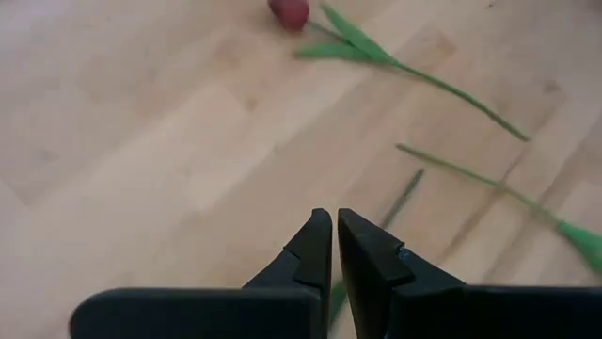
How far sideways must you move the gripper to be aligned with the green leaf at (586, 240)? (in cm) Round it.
32 cm right
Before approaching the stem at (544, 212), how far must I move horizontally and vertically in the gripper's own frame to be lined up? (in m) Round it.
0.27 m right / 0.11 m down
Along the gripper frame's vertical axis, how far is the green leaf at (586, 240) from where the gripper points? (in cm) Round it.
14 cm down
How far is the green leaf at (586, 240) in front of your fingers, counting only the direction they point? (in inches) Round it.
8 in
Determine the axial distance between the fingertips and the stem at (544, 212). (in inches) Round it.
9 in
